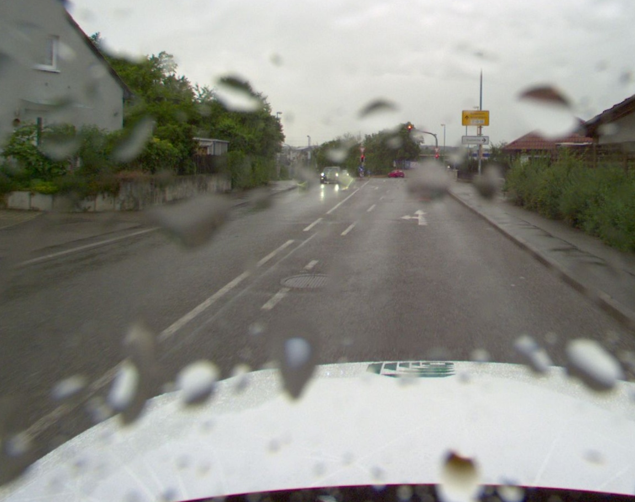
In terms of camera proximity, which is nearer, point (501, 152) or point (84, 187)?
point (84, 187)

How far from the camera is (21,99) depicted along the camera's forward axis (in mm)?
19689

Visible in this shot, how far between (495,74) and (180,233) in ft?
75.2

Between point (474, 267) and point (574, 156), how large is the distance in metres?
6.79

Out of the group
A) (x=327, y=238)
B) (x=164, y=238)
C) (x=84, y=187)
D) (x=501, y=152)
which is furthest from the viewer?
(x=501, y=152)

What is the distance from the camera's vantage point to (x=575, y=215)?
35.8ft

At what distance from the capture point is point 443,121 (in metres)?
30.1

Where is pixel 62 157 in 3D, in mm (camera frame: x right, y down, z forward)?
(-7011, -2699, 16172)

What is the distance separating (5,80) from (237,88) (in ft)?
104

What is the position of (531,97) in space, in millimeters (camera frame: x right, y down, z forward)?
(12304, -8555, 28325)

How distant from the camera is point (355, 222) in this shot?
545 inches

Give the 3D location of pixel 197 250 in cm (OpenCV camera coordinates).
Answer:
(-200, -7, 994)

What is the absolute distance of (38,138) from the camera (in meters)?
16.6

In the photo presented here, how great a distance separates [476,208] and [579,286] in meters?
10.6

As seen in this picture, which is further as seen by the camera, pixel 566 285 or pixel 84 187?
pixel 84 187

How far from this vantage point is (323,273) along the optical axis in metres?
7.62

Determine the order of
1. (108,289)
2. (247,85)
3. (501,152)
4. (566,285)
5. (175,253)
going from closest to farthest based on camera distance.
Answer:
(566,285) < (108,289) < (175,253) < (501,152) < (247,85)

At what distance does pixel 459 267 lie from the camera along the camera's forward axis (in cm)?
753

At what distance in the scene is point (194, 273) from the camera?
7.92 m

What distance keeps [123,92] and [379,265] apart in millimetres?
17778

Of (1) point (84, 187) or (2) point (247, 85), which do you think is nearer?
(1) point (84, 187)

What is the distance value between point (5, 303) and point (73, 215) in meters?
9.38

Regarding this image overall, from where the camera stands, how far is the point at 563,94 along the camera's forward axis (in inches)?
1094
